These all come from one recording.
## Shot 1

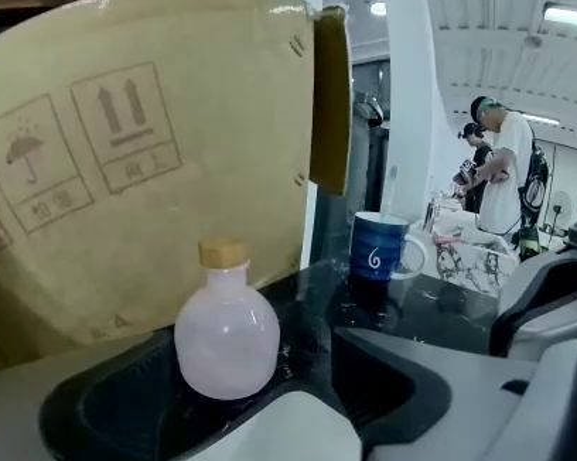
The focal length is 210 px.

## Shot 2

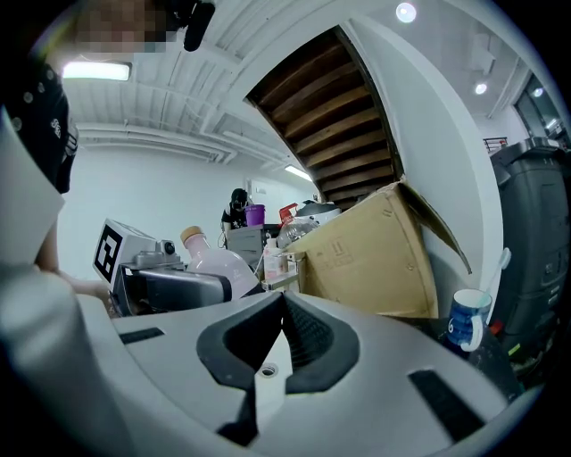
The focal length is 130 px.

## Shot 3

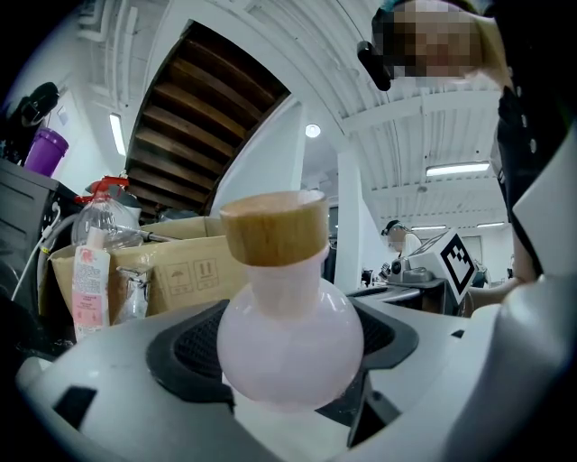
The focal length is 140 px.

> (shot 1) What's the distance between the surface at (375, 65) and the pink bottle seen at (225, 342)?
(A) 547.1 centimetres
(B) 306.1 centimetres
(A) 547.1 centimetres
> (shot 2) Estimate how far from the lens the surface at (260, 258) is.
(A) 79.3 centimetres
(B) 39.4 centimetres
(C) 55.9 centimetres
(A) 79.3 centimetres
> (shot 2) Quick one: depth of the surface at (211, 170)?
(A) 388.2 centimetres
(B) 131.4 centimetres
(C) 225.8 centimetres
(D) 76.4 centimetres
(C) 225.8 centimetres
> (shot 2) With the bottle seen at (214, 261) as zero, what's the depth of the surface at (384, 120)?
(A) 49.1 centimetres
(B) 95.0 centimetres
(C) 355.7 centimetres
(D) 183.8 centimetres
(B) 95.0 centimetres
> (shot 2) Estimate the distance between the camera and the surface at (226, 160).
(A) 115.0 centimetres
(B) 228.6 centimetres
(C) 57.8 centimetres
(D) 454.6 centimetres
(B) 228.6 centimetres
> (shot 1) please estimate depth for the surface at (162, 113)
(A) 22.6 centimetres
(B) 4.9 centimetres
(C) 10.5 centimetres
(C) 10.5 centimetres
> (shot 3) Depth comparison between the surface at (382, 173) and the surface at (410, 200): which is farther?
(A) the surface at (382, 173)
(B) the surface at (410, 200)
(B) the surface at (410, 200)
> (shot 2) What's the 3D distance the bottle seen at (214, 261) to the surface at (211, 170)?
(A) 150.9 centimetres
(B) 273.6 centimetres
(B) 273.6 centimetres
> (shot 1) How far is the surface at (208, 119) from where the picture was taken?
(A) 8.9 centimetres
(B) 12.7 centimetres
(B) 12.7 centimetres
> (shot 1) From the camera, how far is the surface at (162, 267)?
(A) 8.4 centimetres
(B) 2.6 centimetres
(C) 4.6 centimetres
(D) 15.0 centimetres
(D) 15.0 centimetres
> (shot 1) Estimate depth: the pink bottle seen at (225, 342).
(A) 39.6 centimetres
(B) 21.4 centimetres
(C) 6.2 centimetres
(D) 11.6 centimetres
(D) 11.6 centimetres
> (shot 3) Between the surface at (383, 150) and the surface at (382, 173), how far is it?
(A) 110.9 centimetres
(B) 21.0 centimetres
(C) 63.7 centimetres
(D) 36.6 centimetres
(C) 63.7 centimetres
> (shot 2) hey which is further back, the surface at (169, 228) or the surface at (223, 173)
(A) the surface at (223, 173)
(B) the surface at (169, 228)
(A) the surface at (223, 173)
